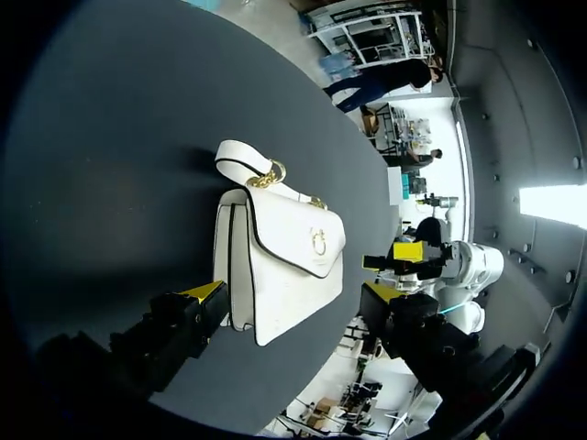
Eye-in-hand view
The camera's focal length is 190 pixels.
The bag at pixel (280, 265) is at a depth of 0.172 metres.
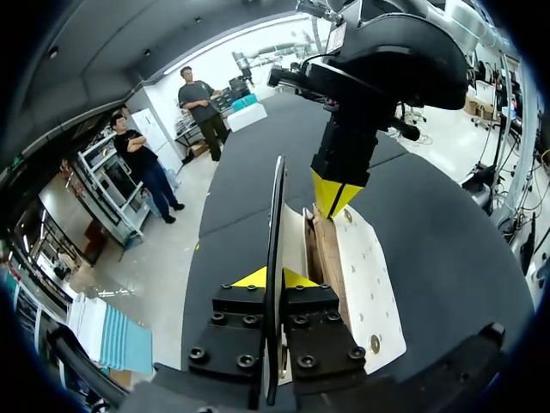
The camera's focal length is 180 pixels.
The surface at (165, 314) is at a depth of 1.265 metres.
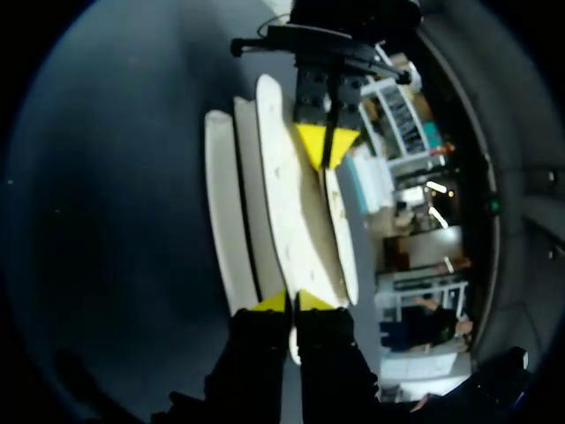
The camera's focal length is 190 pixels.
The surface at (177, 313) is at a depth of 0.090 metres.
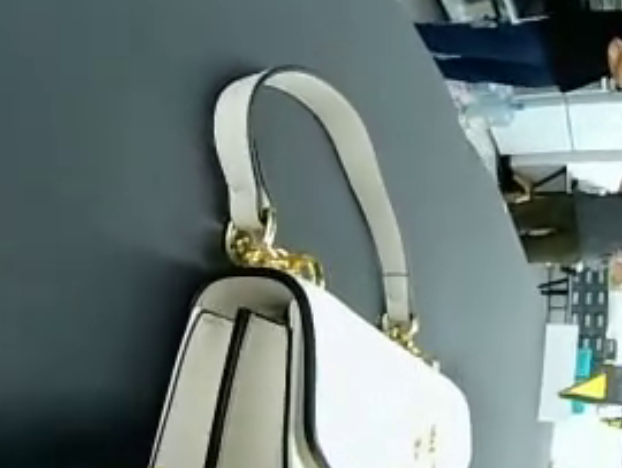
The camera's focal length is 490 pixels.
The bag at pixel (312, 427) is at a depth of 0.125 metres.
